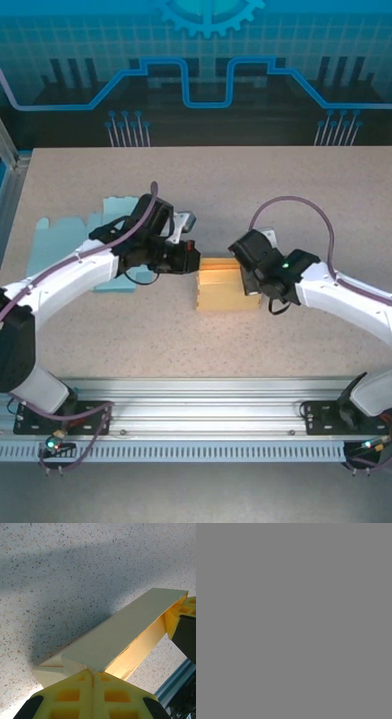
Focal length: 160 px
the spot at (39, 585) camera range ... 209mm
the box @ (119, 630) camera range ... 131mm
the spot at (172, 704) camera range ... 381mm
the spot at (11, 618) camera range ... 189mm
the spot at (168, 639) camera range ... 380mm
the spot at (127, 547) camera range ... 307mm
the spot at (138, 695) z distance from camera ... 65mm
